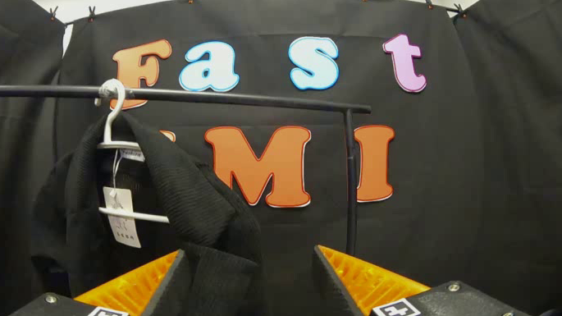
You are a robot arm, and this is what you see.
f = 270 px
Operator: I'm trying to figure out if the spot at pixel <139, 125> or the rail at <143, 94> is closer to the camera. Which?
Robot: the spot at pixel <139, 125>
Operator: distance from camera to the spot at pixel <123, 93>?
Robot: 29.4 centimeters
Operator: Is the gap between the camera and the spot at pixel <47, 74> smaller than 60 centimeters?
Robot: no
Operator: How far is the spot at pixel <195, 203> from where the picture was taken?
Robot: 22.0 centimeters
